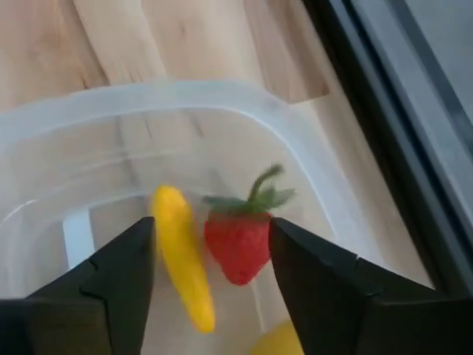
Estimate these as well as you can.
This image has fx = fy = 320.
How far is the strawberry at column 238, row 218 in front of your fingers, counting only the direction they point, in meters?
Approximately 0.027 m.
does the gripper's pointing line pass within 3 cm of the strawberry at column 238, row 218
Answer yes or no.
Yes.
